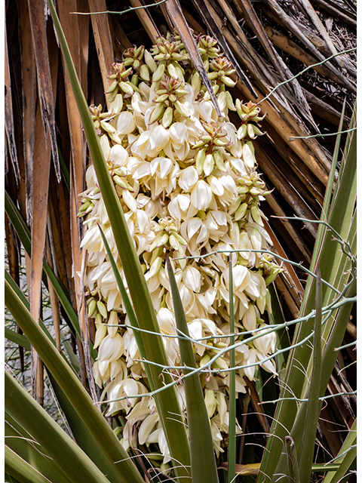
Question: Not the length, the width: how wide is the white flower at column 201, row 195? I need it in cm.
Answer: 3.2

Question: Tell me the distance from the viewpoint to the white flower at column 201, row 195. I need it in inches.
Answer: 31.5

